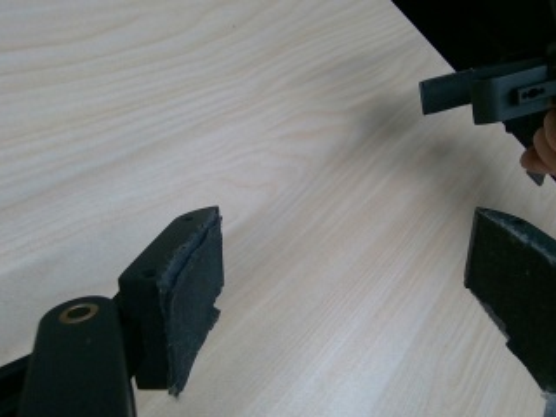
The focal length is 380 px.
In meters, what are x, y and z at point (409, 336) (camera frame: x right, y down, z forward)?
(0.079, 0.077, 0.221)

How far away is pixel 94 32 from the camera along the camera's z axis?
9.10 inches

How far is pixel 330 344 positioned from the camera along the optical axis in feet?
0.653

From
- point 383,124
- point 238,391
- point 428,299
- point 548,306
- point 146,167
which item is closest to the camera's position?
point 548,306

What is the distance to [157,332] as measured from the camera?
71 mm

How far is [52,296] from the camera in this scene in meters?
0.162

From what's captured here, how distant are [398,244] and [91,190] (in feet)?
0.609

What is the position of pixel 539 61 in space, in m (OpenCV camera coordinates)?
(0.174, -0.098, 0.235)

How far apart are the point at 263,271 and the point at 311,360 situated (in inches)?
2.04

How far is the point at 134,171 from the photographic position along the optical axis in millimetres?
201

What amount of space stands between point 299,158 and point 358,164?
0.049 m

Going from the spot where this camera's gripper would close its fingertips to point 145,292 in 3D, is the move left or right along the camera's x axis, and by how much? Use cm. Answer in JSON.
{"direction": "left", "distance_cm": 4.3}

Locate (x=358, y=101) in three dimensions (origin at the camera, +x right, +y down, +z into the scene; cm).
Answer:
(6.7, -8.8, 30.7)

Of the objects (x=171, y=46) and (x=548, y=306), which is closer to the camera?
(x=548, y=306)

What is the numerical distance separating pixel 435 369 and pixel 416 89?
255mm

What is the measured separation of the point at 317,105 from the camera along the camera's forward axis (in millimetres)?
284

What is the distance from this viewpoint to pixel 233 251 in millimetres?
203

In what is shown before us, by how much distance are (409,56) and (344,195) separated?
8.35 inches

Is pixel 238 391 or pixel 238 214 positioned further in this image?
pixel 238 214

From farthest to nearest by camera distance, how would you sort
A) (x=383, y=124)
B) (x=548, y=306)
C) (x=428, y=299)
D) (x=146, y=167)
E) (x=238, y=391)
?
(x=383, y=124), (x=428, y=299), (x=146, y=167), (x=238, y=391), (x=548, y=306)

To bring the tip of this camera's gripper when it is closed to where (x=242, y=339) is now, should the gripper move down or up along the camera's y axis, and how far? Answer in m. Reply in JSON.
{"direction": "down", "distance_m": 0.055}

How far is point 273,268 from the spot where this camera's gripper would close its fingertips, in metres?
0.100

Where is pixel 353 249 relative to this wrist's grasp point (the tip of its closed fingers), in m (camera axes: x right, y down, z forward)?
(0.028, 0.018, 0.123)

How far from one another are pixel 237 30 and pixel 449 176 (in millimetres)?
208

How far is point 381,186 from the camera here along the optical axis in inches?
10.67

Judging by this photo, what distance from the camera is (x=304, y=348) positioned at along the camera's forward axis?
7.58 inches

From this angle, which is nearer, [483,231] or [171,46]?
[483,231]
